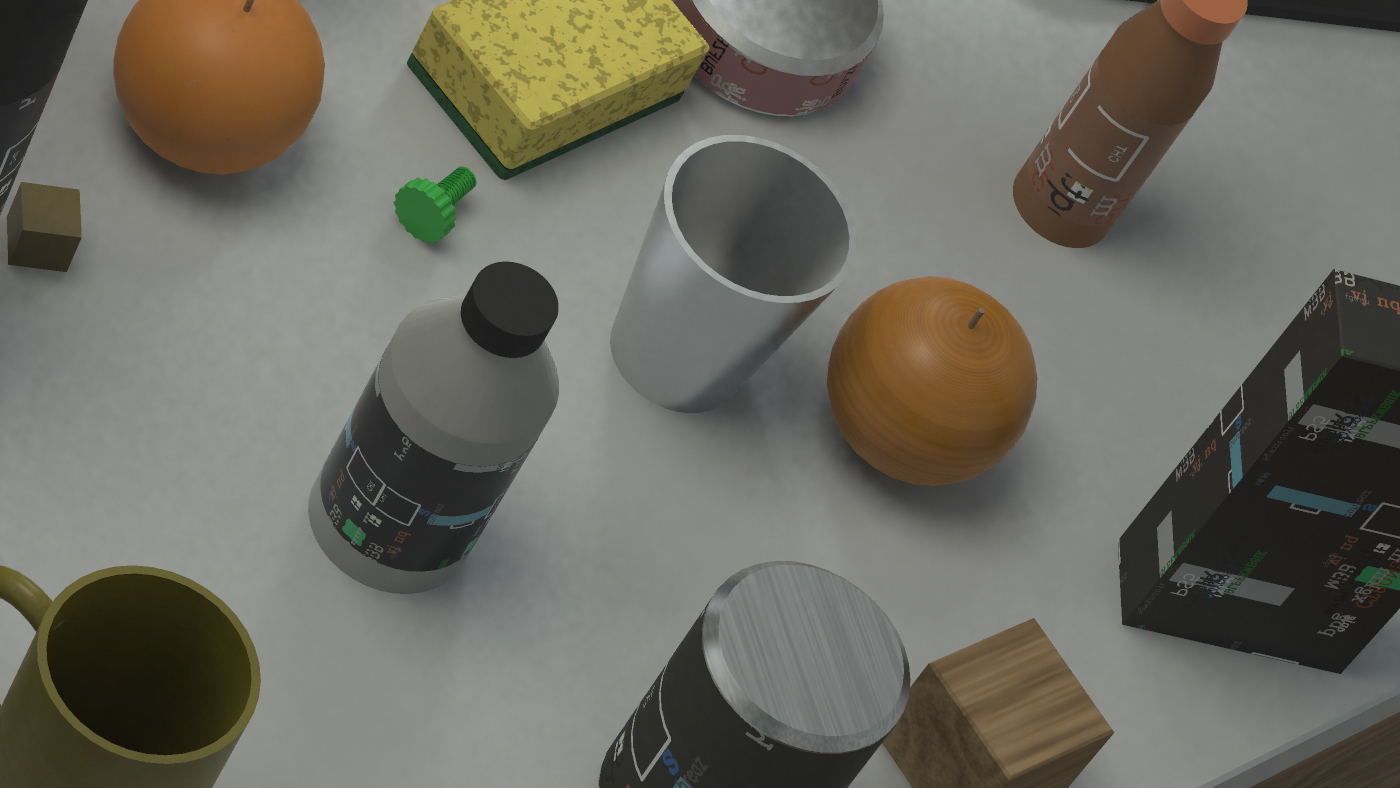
**At what distance from the camera does the block at pixel (998,718) appear? Reply in plain English.**
5.3 ft, roughly.

**At what distance from the camera does the bottle at pixel (439,433) appear? Reply in plain English.**
5.0 ft, roughly.

**At what distance from the camera does the point at (465,66) appear? Reply in plain English.**
5.6 ft, roughly.

**At what distance from the camera does the bolt at pixel (432,204) appear? Reply in plain English.**
5.5 ft, roughly.

